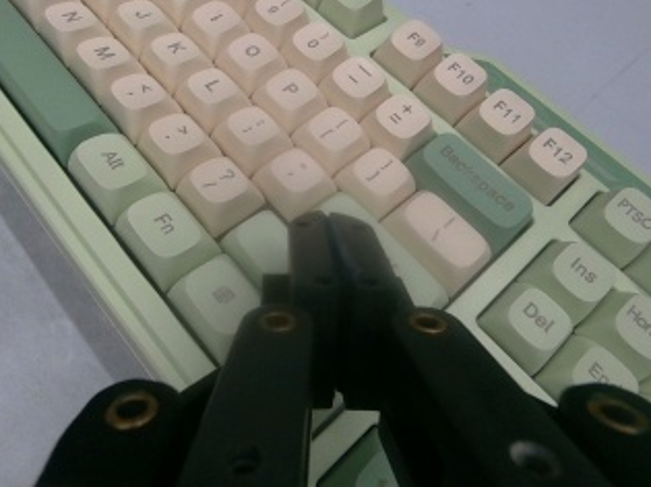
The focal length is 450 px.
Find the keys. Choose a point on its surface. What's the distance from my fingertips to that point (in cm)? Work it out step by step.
Where the fingertips would meet: at (324, 265), depth ≈ 11.2 cm
Keys: at (265, 116), depth ≈ 13.0 cm
Ahead = object depth - fingertip depth = 13.0 - 11.2 = 1.8 cm
Right of the fingertips ≈ -1.5 cm
Down from the fingertips ≈ -4.2 cm
Total distance = √(ahead² + right² + down²) = √(1.8² + (-1.5)² + (-4.2)²) = 4.8 cm
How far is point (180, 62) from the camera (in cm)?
13.5
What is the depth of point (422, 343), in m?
0.067
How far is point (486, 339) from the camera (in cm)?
11.2
